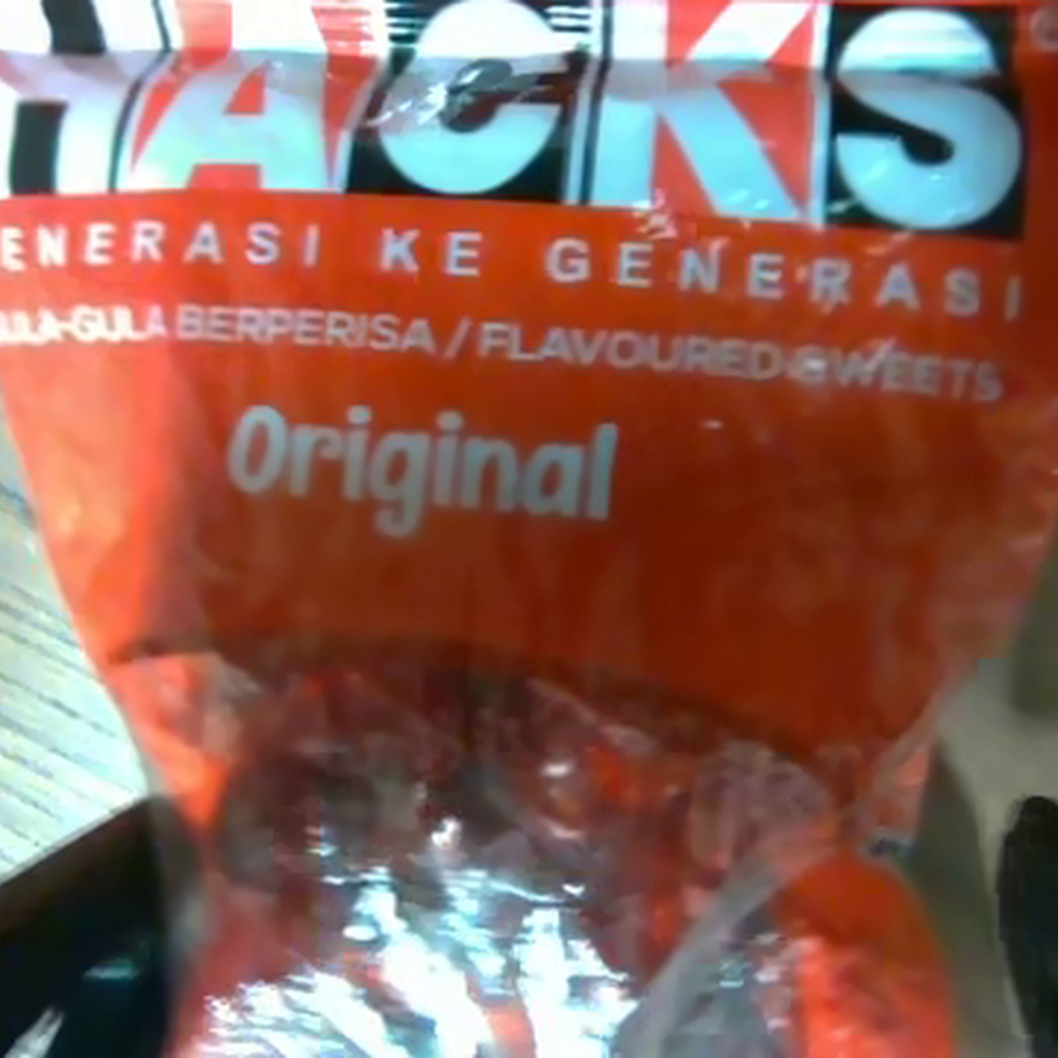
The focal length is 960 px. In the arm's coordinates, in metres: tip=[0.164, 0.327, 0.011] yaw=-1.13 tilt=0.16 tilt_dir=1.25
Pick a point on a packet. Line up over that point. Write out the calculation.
Packet: at (565, 327)
Spot straight below the gripper: (591, 874)
Offset right in the image ≈ -0.001 m
Offset up in the image ≈ 0.054 m
Image right, in the arm's axes = (cos(yaw), sin(yaw)) = (cos(-1.13), sin(-1.13)) = (0.427, -0.904)
Image up, in the arm's axes = (-sin(yaw), cos(yaw)) = (0.904, 0.427)
Move = offset right · image right + offset up · image up = -0.001 · (0.427, -0.904) + 0.054 · (0.904, 0.427) = (0.048, 0.024) m
New position = tip + move = (0.164, 0.327) + (0.048, 0.024) = (0.212, 0.351) m
Distance to move = √(0.048² + 0.024²) = 0.054 m
Lined up before the move (within 0.02 m)? 0.054 ≥ 0.02, so no
